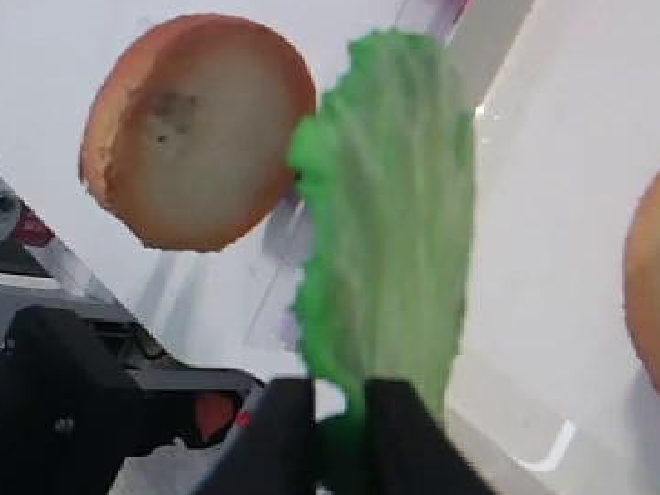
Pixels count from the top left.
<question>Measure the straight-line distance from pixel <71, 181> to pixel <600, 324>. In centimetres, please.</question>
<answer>32 centimetres</answer>
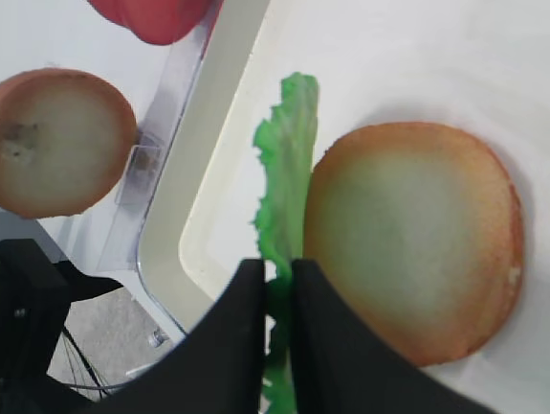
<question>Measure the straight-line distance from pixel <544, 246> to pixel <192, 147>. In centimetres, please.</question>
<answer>18 centimetres</answer>
